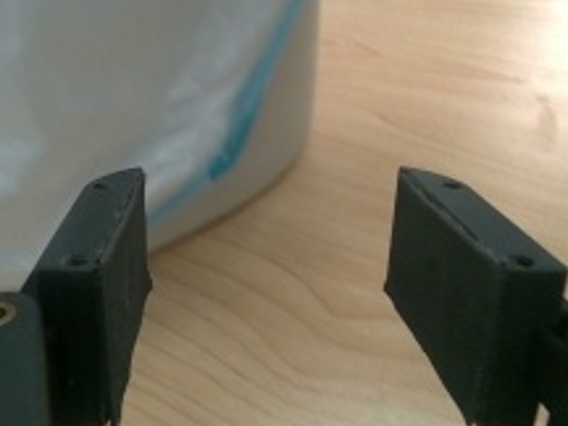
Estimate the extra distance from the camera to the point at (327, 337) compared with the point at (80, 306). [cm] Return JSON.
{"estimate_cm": 12.8}
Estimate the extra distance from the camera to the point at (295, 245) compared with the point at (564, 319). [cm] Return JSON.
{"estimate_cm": 14.8}
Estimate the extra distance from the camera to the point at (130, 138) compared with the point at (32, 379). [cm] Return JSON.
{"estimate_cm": 9.2}
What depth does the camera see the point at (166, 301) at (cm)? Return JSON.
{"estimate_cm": 20.8}
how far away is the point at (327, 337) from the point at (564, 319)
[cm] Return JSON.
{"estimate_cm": 12.7}
